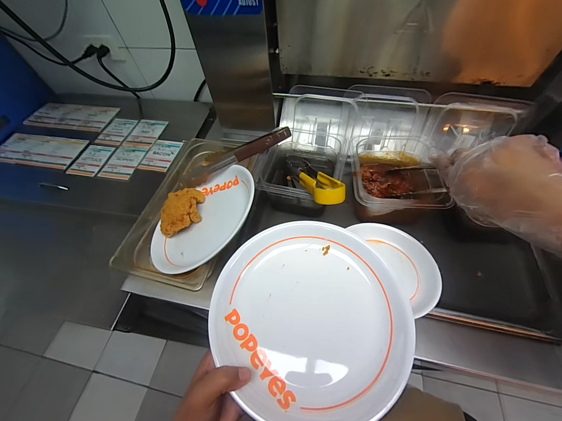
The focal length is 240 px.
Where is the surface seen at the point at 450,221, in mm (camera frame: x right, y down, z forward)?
(320, 21, 452)

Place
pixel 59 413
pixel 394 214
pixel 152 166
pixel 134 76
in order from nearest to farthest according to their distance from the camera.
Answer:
pixel 394 214 → pixel 152 166 → pixel 134 76 → pixel 59 413

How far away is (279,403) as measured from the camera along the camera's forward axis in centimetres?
23.7

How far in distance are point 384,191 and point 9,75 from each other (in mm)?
1286

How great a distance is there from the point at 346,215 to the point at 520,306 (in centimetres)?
30.9

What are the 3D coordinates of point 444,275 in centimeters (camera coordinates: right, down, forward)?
(29.3, 11.6, 43.1)

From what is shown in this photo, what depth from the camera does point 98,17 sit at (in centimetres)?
67.2

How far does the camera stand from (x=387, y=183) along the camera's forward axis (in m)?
0.48

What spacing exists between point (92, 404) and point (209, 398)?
4.325 feet

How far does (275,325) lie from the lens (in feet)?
0.95

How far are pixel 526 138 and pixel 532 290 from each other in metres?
0.28

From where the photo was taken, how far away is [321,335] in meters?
0.29

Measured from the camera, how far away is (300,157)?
54.4cm

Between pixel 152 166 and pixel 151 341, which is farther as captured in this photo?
pixel 151 341

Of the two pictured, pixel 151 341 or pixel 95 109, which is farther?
pixel 151 341

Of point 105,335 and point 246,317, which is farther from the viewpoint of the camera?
point 105,335

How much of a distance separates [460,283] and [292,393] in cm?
35.2

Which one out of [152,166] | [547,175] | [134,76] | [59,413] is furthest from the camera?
[59,413]

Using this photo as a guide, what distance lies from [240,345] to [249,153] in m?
0.32

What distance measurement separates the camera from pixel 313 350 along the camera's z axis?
10.87 inches

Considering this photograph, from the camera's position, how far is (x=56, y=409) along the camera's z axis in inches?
41.31

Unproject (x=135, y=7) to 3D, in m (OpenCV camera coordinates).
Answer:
(-0.412, -0.578, 0.680)

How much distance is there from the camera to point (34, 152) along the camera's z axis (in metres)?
0.74
